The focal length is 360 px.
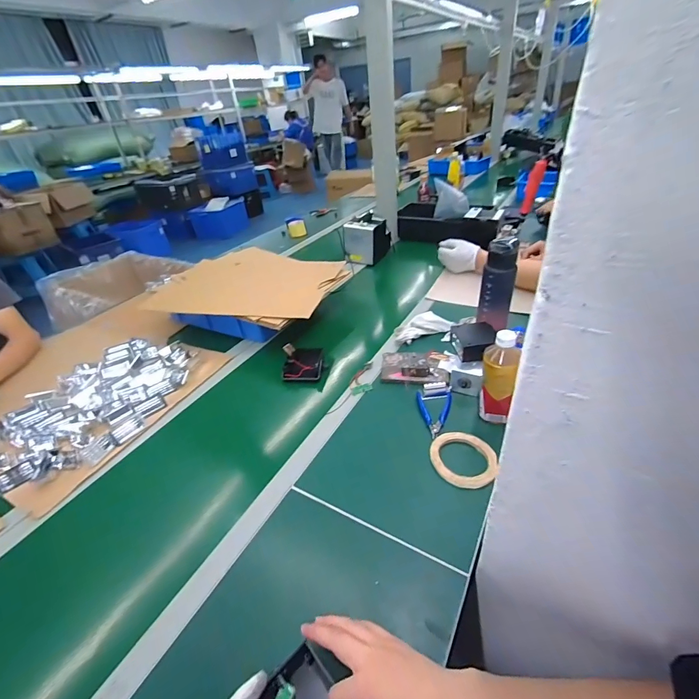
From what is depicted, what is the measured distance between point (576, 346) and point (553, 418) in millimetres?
74

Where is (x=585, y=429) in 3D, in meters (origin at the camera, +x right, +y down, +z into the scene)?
(0.200, 0.068, 0.304)

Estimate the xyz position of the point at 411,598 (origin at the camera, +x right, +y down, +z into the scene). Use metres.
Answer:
(0.082, 0.327, 0.471)

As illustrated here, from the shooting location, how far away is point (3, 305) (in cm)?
105.9

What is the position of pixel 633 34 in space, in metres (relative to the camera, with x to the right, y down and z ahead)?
(0.137, -0.152, 0.173)

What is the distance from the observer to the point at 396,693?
0.333 metres

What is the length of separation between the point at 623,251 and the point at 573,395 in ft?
0.397

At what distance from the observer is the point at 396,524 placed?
0.660m

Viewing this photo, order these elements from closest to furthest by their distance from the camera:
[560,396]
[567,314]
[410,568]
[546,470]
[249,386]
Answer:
[567,314] → [560,396] → [546,470] → [410,568] → [249,386]

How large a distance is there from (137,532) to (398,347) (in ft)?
2.333

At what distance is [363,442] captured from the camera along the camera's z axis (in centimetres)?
71.2

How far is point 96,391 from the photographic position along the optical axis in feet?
2.802

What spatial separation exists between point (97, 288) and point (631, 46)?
2.001 m

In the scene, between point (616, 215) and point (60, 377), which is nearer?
point (616, 215)

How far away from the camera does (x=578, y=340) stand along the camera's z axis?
0.266 m

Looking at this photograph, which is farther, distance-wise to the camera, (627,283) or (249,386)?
(249,386)

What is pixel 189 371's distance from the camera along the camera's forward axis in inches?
34.94

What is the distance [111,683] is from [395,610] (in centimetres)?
34.9

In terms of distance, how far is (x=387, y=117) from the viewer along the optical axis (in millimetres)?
1319

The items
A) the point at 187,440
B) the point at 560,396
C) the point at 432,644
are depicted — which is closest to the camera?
the point at 560,396

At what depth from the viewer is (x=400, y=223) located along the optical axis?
1.544 metres

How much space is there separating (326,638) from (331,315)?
1.035m

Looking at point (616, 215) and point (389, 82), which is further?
point (389, 82)
